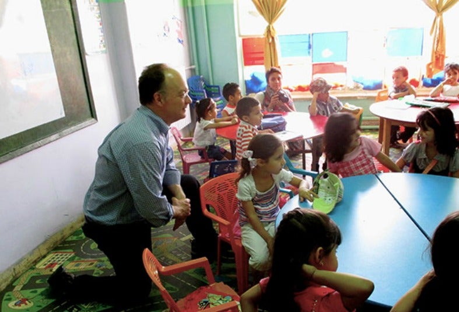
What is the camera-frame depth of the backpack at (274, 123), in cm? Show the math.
Edge pixels: (258, 126), (286, 126)
Real size across the line of sight ≈ 24.7 cm
Apparent size = 286 - 258 = 28 px
Focal length ≈ 360 px
Depth = focal length · real size / apparent size = 360 · 24.7 / 28 = 317.6 cm
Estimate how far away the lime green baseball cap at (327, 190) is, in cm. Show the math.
Edge pixels: (327, 170), (327, 214)
Real size across the line of sight ≈ 22.1 cm
Apparent size = 214 - 170 = 44 px
Depth = focal length · real size / apparent size = 360 · 22.1 / 44 = 180.8 cm
